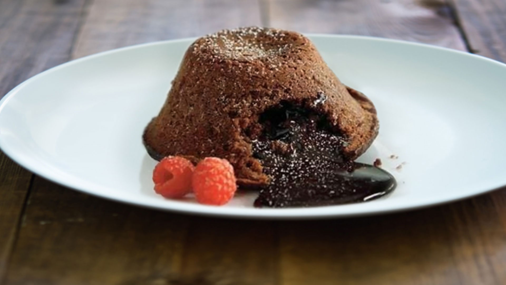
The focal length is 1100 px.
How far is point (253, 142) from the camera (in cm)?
50.7
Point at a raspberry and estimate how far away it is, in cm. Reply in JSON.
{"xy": [214, 181], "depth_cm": 46.0}
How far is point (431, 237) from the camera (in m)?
0.44
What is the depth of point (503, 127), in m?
0.53
